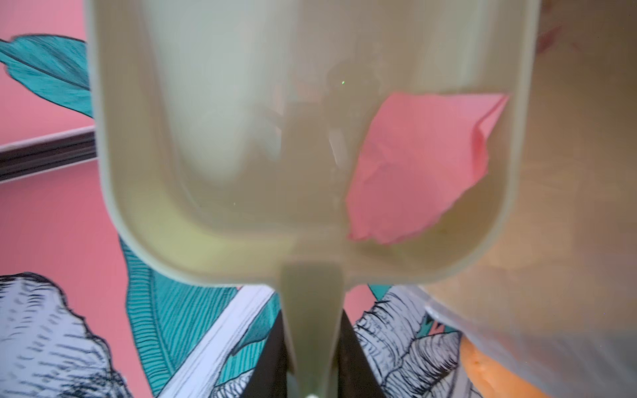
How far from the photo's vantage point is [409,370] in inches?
14.47

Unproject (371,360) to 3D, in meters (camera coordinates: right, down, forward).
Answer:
(0.096, 0.255, 0.363)

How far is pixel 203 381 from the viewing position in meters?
0.315

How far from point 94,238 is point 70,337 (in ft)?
0.418

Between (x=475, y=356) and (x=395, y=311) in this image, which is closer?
(x=475, y=356)

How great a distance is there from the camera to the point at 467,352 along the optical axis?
1.096ft

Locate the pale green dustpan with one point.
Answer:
(241, 155)

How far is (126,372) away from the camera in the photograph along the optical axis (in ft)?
0.994

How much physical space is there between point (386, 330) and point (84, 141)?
592 mm

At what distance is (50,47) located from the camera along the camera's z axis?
0.879 ft

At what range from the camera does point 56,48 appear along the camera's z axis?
0.271 metres

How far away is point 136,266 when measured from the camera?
0.348m

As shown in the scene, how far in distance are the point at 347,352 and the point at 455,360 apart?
45.4cm

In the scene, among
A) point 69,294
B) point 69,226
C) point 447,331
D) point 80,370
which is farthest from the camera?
point 447,331

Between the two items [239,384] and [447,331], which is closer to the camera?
[239,384]

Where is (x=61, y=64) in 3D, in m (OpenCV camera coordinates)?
(-0.323, -0.154, 0.287)

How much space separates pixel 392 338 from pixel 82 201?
1.831 ft

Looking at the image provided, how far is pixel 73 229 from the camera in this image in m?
0.349
